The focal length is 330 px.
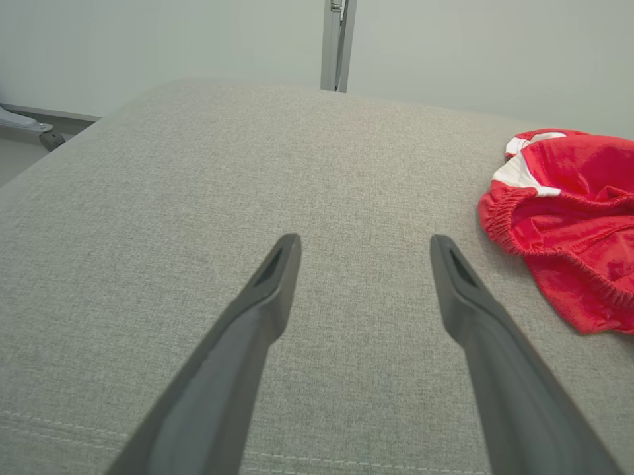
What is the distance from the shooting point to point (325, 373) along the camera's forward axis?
188mm

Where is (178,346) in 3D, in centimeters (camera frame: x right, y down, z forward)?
(-8.0, 6.4, 19.7)

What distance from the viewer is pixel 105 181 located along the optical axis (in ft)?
0.931

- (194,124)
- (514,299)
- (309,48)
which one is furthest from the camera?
(309,48)

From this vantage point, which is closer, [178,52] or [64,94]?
[178,52]

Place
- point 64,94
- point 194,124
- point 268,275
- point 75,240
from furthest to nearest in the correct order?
point 64,94 → point 194,124 → point 75,240 → point 268,275

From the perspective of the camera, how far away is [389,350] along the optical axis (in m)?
0.191

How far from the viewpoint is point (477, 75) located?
2.199ft

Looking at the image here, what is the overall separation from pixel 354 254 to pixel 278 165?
0.390 ft

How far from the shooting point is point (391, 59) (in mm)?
689

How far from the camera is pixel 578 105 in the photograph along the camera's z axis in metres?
0.658

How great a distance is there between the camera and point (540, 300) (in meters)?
0.204

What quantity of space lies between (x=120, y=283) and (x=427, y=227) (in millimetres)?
217

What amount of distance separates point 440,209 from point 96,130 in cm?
36.9

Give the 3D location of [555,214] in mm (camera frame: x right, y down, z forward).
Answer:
(182, -18, 223)

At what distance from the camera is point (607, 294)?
0.177 metres

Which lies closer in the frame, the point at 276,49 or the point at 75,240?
the point at 75,240

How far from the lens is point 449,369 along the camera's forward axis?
0.608 feet

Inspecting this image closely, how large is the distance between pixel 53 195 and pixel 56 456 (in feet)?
0.635

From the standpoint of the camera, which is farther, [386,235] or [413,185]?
[413,185]

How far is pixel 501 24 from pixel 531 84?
0.155 meters

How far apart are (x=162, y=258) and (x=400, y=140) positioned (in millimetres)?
251

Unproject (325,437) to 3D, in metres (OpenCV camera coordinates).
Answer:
(0.005, 0.109, 0.176)
